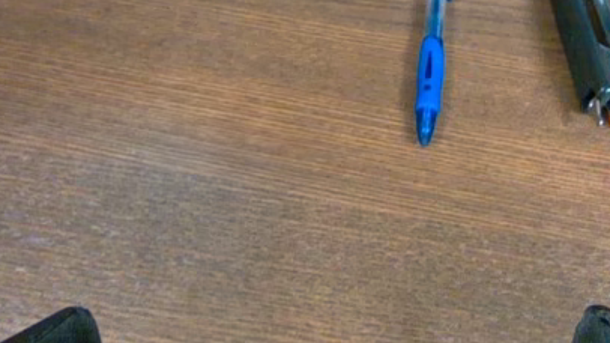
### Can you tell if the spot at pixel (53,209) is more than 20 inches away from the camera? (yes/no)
No.

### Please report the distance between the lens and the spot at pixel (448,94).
8.8 inches.

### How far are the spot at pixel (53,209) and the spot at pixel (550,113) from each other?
8.7 inches.

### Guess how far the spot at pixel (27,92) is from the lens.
9.0 inches.

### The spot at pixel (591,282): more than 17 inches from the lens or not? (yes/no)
No.

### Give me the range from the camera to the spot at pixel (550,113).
8.6 inches.

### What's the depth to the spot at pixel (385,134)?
8.5 inches.

